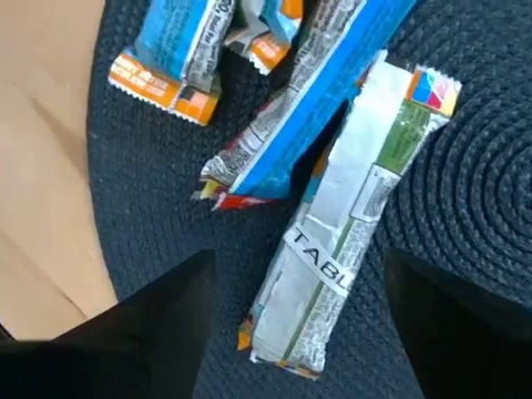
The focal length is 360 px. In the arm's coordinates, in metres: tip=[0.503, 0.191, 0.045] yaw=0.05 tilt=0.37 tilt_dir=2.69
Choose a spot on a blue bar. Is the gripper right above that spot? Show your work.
Blue bar: pixel (321, 94)
Where the gripper would land: (316, 241)
Offset right in the image ≈ 0.002 m
Offset up in the image ≈ 0.051 m
Image right, in the arm's axes = (cos(yaw), sin(yaw)) = (cos(0.05), sin(0.05)) = (0.999, 0.050)
Image up, in the arm's axes = (-sin(yaw), cos(yaw)) = (-0.050, 0.999)
Move = offset right × image right + offset up × image up = 0.002 × (0.999, 0.050) + 0.051 × (-0.050, 0.999) = (-0.001, 0.051) m
New position = tip + move = (0.503, 0.191) + (-0.001, 0.051) = (0.502, 0.242) m
Length of the move = √((-0.001)² + 0.051²) = 0.051 m
Lined up (within 0.02 m)? 0.051 ≥ 0.02, so no
